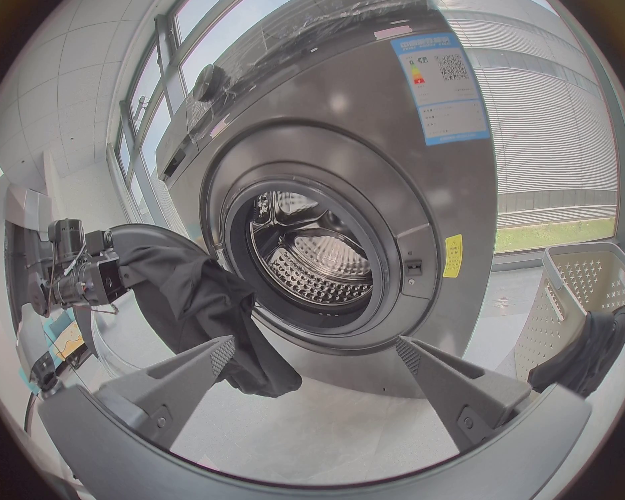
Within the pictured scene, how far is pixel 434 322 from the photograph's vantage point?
214 mm

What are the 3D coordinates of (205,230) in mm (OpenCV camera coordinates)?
(-241, -44, 351)

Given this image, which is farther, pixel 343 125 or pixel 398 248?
pixel 398 248

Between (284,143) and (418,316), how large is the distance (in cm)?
30.3

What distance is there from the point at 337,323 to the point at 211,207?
347 millimetres

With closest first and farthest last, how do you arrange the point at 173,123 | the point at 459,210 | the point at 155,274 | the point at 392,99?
the point at 392,99 → the point at 459,210 → the point at 155,274 → the point at 173,123

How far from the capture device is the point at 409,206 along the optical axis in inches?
6.55

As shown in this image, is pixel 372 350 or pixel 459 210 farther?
pixel 372 350

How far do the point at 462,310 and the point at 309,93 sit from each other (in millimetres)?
325

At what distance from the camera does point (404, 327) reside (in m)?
0.249

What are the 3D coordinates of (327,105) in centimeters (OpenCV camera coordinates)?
(1.5, -14.6, 14.3)

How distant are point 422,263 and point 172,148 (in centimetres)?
47.3

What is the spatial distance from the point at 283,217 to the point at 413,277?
0.494 meters

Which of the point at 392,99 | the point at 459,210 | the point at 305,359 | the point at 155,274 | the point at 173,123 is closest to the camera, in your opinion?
the point at 392,99

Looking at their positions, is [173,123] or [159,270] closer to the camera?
[159,270]

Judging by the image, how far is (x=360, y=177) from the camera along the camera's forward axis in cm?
17.7

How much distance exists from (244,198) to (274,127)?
117 mm

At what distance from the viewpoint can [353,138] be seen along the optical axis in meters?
0.154

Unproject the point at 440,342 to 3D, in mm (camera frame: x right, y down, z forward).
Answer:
(211, 153, 225)

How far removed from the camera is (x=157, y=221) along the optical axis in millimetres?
1791

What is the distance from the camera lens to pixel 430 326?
0.219 metres

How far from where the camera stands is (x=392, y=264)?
21.1cm

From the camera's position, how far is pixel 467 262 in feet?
0.515
